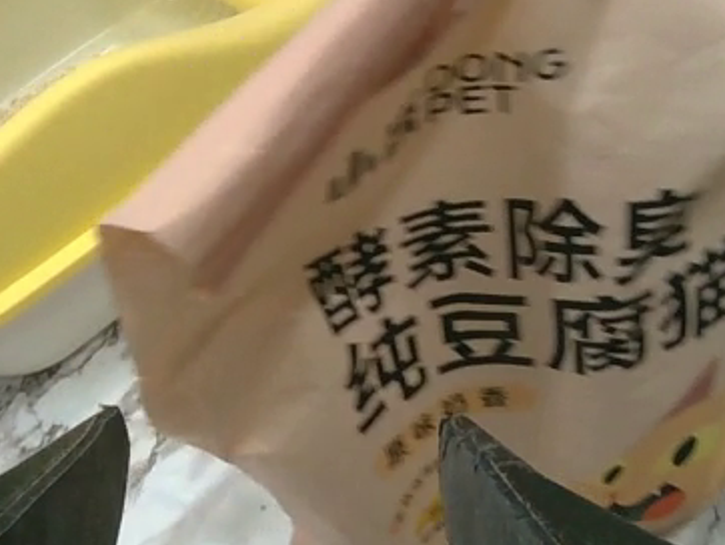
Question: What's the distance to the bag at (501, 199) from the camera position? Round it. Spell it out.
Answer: seven inches

